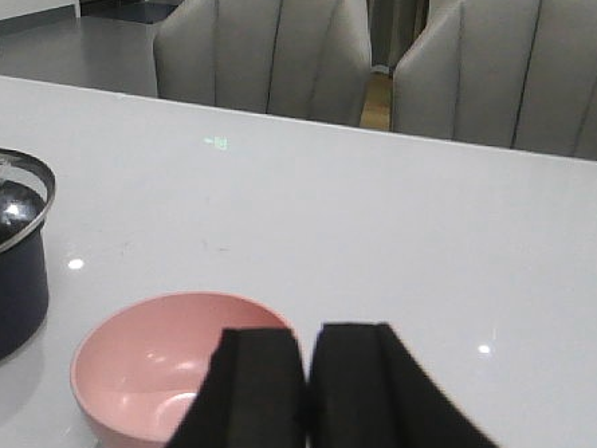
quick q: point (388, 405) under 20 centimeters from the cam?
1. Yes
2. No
1
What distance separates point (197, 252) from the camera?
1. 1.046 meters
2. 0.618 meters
2
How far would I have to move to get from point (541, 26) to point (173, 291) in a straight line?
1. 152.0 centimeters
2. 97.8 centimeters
2
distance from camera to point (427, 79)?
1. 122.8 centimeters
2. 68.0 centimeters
1
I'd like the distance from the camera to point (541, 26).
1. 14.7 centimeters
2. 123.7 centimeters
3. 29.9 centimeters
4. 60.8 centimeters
2
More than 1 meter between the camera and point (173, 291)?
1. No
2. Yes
1
